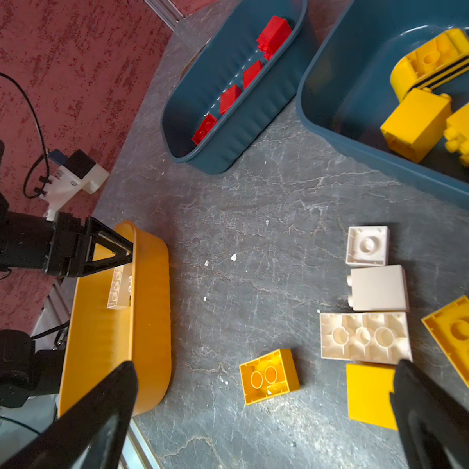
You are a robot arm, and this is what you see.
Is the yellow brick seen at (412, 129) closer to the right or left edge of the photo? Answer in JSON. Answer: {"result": "right"}
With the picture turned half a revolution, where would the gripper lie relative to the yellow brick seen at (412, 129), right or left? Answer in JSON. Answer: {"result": "right"}
